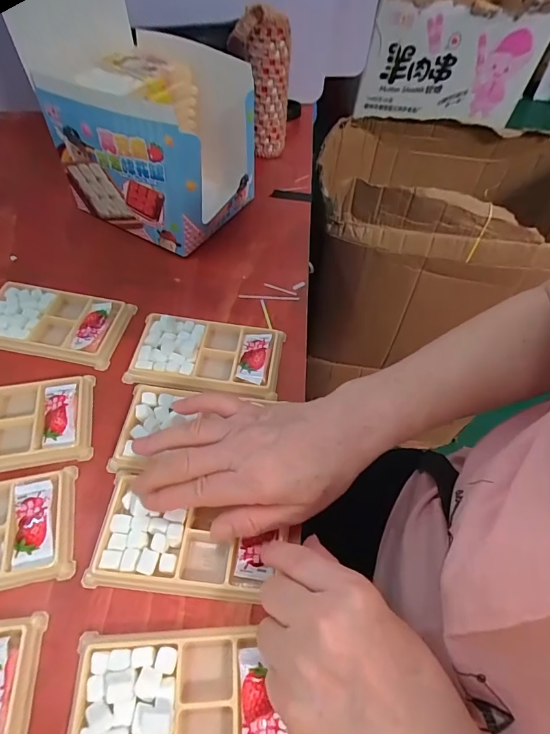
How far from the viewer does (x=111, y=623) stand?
0.912 ft

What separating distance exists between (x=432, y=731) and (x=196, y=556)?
0.170m

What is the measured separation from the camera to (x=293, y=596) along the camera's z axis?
0.237 m

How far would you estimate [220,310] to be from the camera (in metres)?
0.439

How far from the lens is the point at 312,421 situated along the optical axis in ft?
0.972

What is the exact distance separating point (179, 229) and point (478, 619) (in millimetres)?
418

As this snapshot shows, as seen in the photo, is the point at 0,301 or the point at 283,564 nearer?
the point at 283,564

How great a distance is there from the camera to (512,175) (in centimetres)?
89.4

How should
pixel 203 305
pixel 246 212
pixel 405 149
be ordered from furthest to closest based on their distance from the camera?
pixel 405 149 > pixel 246 212 > pixel 203 305

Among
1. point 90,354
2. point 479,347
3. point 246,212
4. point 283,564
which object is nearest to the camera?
point 283,564

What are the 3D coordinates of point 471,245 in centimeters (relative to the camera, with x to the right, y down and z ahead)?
(28.3, -17.6, 61.1)

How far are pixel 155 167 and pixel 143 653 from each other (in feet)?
1.323

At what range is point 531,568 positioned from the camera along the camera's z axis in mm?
206

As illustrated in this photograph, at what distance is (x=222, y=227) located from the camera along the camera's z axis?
512 millimetres

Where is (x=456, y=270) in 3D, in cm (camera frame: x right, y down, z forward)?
(27.6, -14.6, 64.1)

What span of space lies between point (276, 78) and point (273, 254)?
0.232 meters

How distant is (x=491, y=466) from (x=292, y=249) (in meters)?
0.322

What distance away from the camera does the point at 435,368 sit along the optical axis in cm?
31.9

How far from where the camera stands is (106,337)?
403mm

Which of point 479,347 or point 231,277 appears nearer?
point 479,347

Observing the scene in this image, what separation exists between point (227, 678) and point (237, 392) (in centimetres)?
20.5

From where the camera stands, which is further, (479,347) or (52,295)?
(52,295)

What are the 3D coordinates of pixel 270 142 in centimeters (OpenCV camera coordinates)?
(-0.6, -31.3, 59.1)
